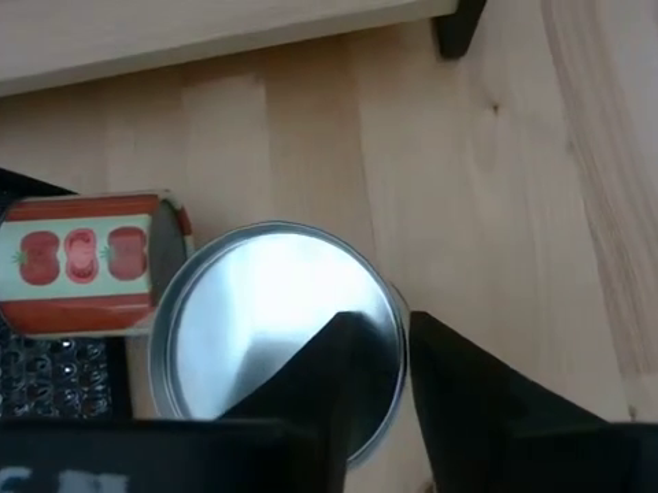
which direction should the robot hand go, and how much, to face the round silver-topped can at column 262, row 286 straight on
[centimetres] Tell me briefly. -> Approximately 3.0 centimetres to the left and 0.6 centimetres up.
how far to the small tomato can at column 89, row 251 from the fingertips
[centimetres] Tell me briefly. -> Close to 11.8 centimetres.
